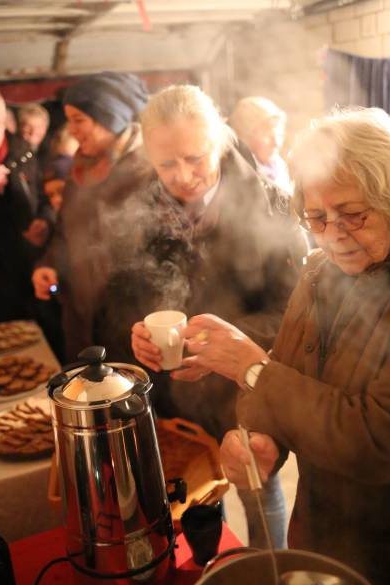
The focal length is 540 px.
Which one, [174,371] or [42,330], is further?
[42,330]

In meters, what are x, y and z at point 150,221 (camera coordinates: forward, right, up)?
(1.60, -0.13, 0.21)

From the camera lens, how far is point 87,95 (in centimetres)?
224

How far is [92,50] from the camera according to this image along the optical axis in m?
2.08

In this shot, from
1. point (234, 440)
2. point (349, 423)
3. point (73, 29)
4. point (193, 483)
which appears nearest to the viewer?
point (349, 423)

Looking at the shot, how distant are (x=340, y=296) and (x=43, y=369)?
4.61 ft

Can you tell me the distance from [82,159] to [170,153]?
1.00 meters

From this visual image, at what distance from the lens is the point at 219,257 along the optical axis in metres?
1.44

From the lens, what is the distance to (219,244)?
4.71ft

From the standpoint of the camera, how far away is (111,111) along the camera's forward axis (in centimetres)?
213

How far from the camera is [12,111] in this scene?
2.82 metres

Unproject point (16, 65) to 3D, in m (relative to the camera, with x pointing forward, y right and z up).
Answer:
(1.95, -0.65, 0.82)

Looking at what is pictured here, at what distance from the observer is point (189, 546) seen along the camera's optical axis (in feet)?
3.55

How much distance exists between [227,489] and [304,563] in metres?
0.63

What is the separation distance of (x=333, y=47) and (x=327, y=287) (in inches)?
27.9

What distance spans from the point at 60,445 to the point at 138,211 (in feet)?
2.77

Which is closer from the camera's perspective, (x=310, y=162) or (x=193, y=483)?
(x=310, y=162)

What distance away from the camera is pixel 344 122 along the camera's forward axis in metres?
0.96

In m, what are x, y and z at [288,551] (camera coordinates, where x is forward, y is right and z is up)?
(0.77, 0.13, -0.36)

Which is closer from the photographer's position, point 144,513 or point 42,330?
point 144,513

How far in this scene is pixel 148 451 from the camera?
1.01m

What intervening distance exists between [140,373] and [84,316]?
960mm

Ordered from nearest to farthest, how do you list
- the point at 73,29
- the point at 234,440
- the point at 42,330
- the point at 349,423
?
the point at 349,423 → the point at 234,440 → the point at 73,29 → the point at 42,330
